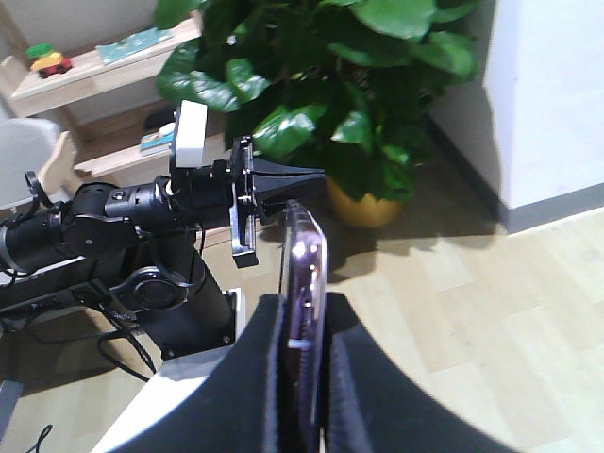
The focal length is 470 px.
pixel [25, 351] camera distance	1.73 meters
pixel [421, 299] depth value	1.49 meters
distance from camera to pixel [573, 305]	1.35 meters
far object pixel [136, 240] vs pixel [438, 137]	pixel [438, 137]
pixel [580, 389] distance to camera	1.17 meters
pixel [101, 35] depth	1.65 meters
